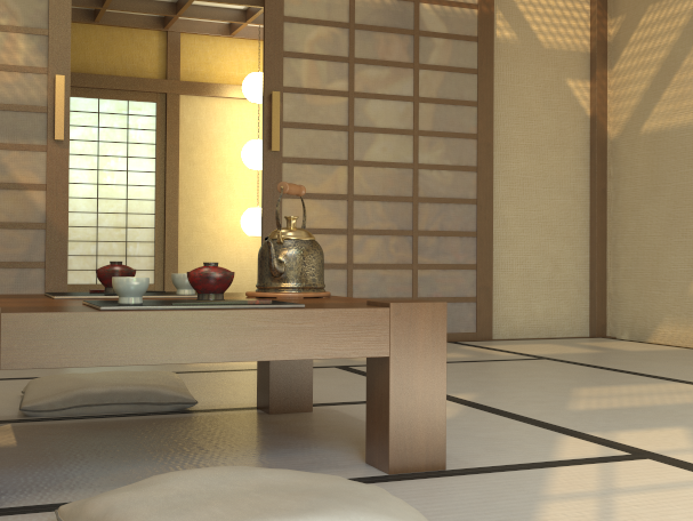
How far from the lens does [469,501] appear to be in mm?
1842

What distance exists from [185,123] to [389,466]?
9381 millimetres

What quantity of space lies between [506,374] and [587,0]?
2960 mm

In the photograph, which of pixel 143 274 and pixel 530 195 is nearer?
pixel 530 195

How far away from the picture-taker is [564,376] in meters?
3.83

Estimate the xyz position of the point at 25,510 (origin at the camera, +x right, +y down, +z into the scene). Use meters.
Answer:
(-0.55, 0.43, 1.80)

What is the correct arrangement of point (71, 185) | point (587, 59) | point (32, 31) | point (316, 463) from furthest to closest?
point (71, 185)
point (587, 59)
point (32, 31)
point (316, 463)

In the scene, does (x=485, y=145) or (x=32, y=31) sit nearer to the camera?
(x=32, y=31)

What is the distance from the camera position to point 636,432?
2.57 meters

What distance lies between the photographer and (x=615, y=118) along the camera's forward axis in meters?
5.88

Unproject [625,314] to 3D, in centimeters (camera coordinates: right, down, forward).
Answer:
(161, 31, 579)

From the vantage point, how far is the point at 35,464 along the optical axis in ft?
7.19

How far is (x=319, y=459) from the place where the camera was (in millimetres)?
2228

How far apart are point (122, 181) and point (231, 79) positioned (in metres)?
1.64

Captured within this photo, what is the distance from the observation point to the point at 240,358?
196 cm

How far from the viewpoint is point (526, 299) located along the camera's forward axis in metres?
5.80

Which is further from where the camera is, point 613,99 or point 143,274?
point 143,274

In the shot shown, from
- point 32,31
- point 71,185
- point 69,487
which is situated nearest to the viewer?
point 69,487

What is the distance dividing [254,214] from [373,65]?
17.8 feet

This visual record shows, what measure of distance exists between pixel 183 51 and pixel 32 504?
9.68m

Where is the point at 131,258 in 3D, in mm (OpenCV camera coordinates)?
(-2272, -20, 10890)

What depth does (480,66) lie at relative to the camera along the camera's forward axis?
219 inches

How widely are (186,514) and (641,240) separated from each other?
15.2 ft
